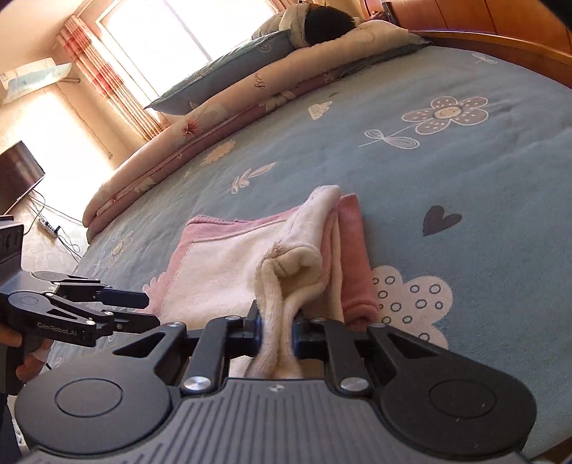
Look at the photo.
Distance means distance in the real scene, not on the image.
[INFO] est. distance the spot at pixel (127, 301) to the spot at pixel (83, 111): 3.03 meters
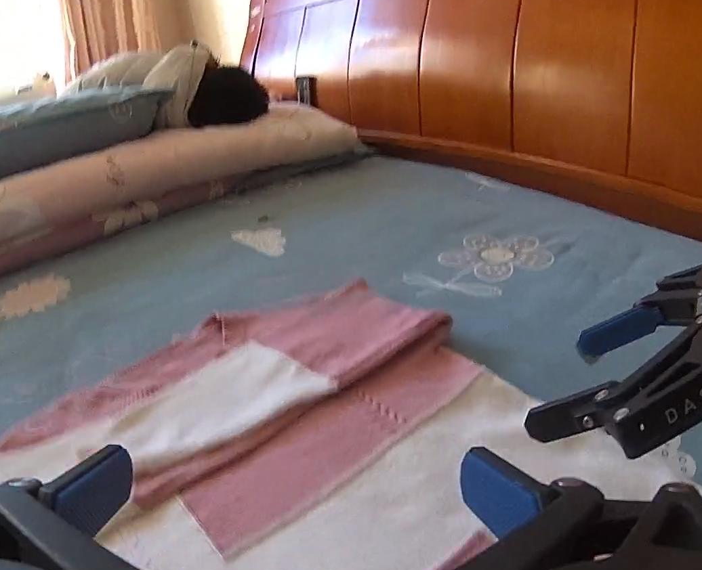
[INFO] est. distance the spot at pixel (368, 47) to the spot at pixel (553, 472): 1.19 meters
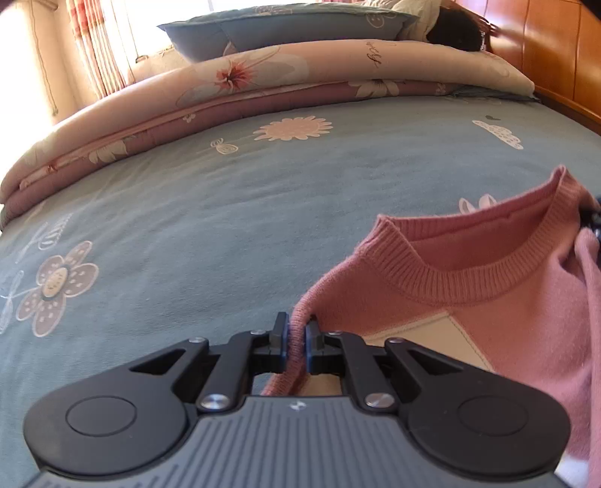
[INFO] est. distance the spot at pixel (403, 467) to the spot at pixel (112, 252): 0.35 meters
